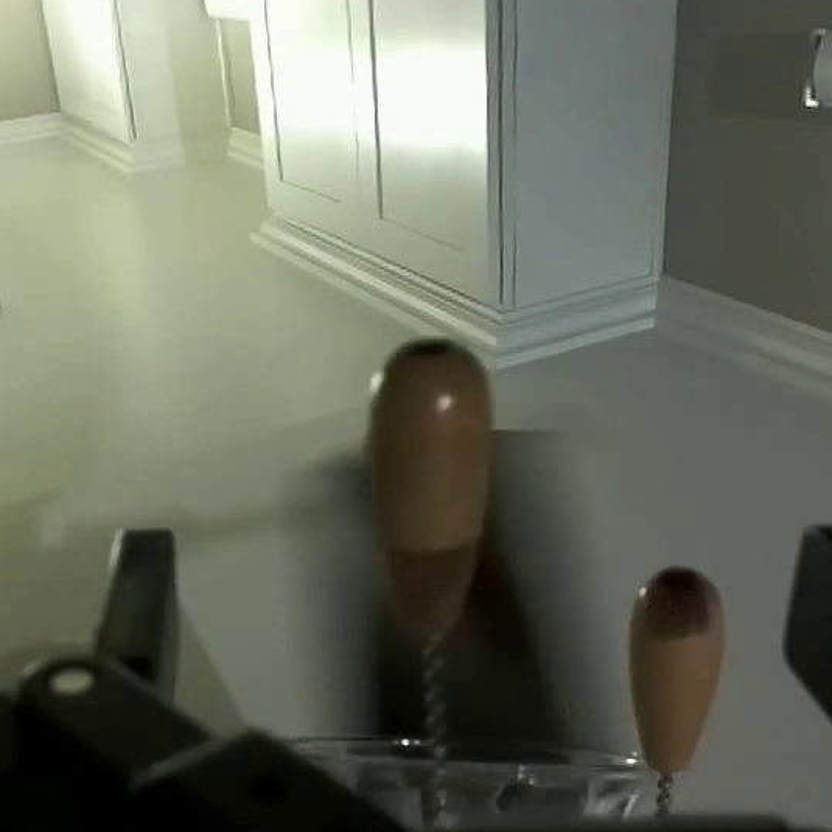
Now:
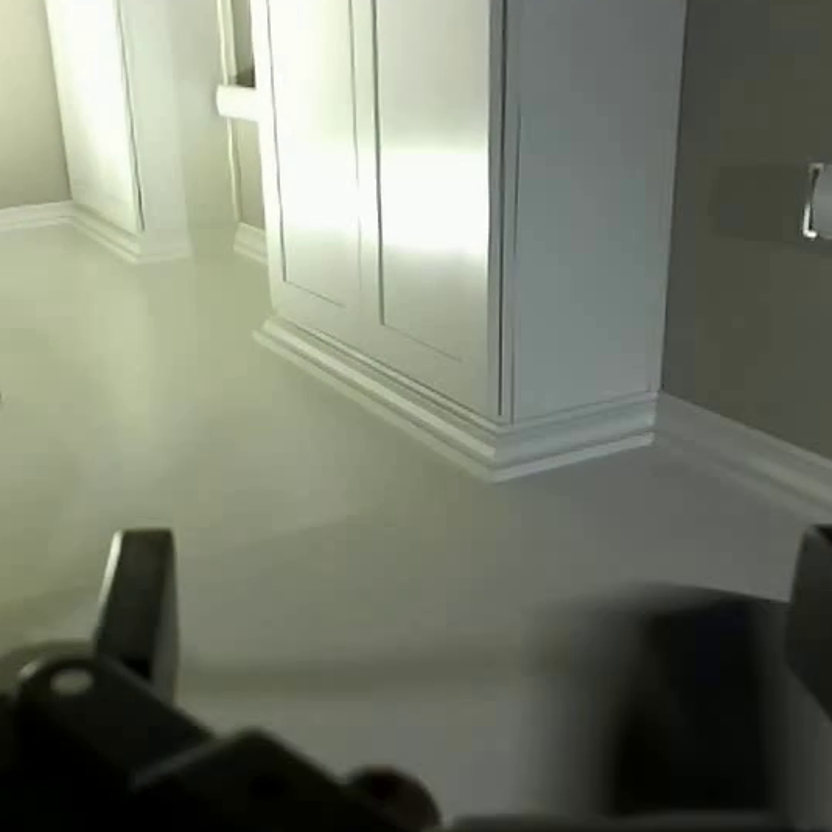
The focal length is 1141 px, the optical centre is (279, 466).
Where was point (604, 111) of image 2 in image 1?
out of view
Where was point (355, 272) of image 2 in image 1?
[352, 168]
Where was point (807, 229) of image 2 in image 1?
[810, 98]
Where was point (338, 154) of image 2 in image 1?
[331, 45]
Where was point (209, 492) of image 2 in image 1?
[210, 391]
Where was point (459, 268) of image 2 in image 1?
[458, 158]
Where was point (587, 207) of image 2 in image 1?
[586, 87]
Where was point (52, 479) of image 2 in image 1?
[54, 384]
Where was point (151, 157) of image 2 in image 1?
[140, 63]
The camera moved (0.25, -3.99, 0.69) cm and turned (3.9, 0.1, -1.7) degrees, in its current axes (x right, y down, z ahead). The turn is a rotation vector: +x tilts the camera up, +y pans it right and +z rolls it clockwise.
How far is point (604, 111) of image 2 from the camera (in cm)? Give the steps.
In image 1: out of view, so can't triangulate
Estimated depth ≈ 169.6 cm
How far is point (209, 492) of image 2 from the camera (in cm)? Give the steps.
In image 1: (210, 391)
Lens distortion: small
With the camera's turn undone = (210, 391) rotated by (-3.9, -0.1, 1.7) degrees = (209, 467)
Parallax in y = 467 − 492 = -25 px
Pixels from centre = 467 − 466 = 1 px
Depth = (focal length × move down − pixels from centre × move ahead) / parallax = (1141 × (-3.99) − 1 × 0.69) / (-25) = (-4552.59 − 0.69) / (-25) = -4553.28 / (-25) = 182.1 cm
